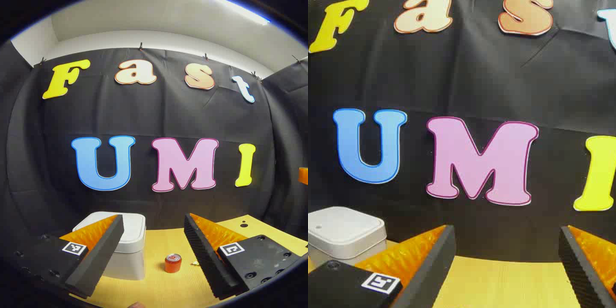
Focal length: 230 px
Q: Depth-wise, the bin at [341, 233] or the spot at [591, 122]: which comes first?
A: the bin at [341, 233]
Q: Estimate depth: the spot at [535, 145]. I need it in centimetres.
A: 68.5 cm
Q: Tell me the distance from the viewpoint to the spot at [336, 79]. I need it in centimetres.
A: 76.9 cm
Q: What's the range from the camera to the spot at [589, 38]? I need it in centimetres.
A: 60.1 cm
